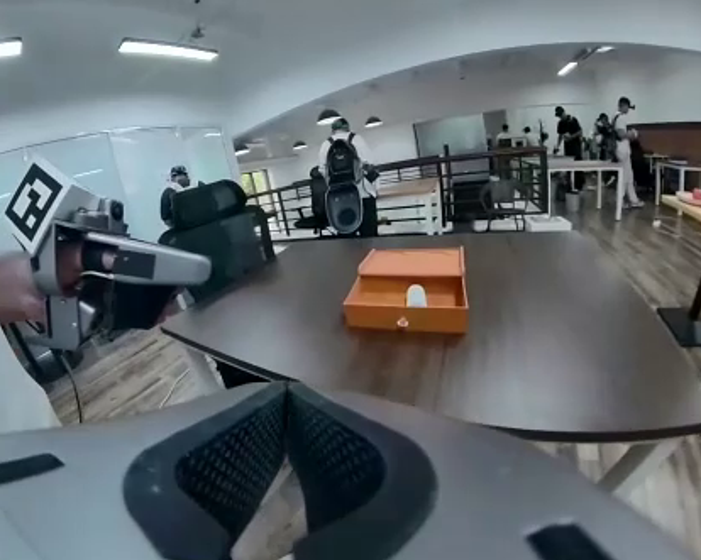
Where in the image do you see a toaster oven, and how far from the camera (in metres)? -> I don't see any toaster oven in this image.
